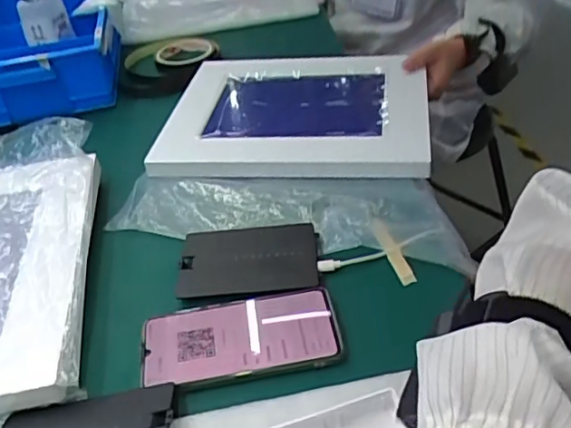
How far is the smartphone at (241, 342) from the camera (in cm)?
45.9
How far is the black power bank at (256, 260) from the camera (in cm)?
53.5
